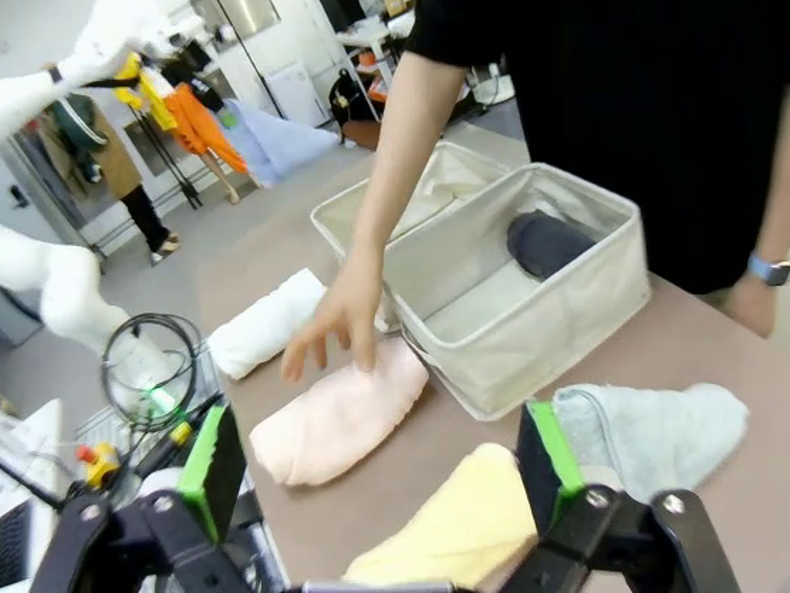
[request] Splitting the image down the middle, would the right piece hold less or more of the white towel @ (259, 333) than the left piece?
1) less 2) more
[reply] 1)
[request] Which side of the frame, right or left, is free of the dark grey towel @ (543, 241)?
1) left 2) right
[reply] 1)
